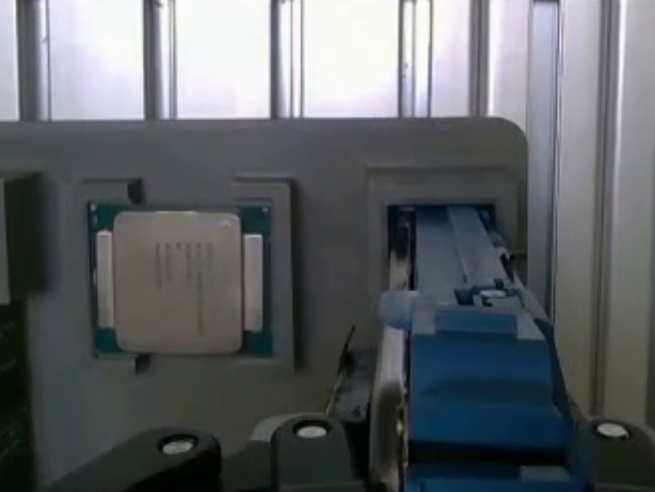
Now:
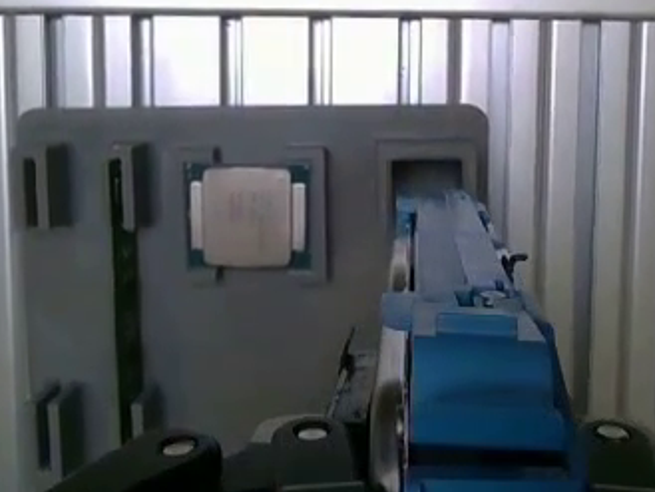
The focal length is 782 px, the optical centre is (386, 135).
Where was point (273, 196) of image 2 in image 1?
[217, 252]
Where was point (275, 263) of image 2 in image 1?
[220, 349]
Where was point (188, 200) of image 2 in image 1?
[93, 257]
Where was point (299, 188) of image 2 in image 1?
[254, 240]
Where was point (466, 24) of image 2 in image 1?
[496, 3]
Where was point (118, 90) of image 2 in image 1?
[0, 98]
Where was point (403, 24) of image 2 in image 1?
[405, 3]
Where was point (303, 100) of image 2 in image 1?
[263, 112]
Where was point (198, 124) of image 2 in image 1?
[112, 146]
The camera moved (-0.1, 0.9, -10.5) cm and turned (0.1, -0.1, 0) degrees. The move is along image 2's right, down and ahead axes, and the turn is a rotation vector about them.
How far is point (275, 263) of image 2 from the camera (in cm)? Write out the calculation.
Match in image 1: (220, 349)
Lens distortion: small
With the camera's turn undone = (220, 349) rotated by (-0.1, 0.1, 0) degrees = (221, 350)
Disparity in y = 350 - 263 = 87 px
Pixels from centre = 350 - 135 = 215 px
Depth = (focal length * move down - pixels from centre * move ahead) / disparity = (782 * 0.9 - 215 * (-10.5)) / 87 = (703.8 - (-2257.5)) / 87 = 2961.3 / 87 = 34.0 cm
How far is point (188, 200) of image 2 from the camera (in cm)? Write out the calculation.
Match in image 1: (93, 257)
Lens distortion: small
With the camera's turn undone = (93, 257) rotated by (-0.1, 0.1, 0) degrees = (94, 258)
Disparity in x = 94 - 188 = -94 px
Pixels from centre = 94 - 386 = -292 px
Depth = (focal length * move right - pixels from centre * move ahead) / disparity = (782 * (-0.1) - (-292) * (-10.5)) / (-94) = (-78.2 - 3066) / (-94) = -3144.2 / (-94) = 33.4 cm
